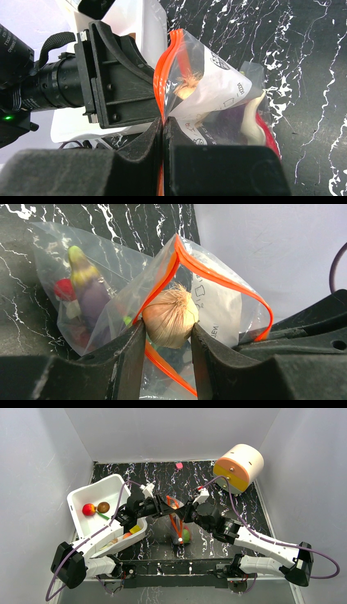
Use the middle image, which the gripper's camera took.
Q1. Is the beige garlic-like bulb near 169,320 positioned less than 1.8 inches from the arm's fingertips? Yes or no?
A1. yes

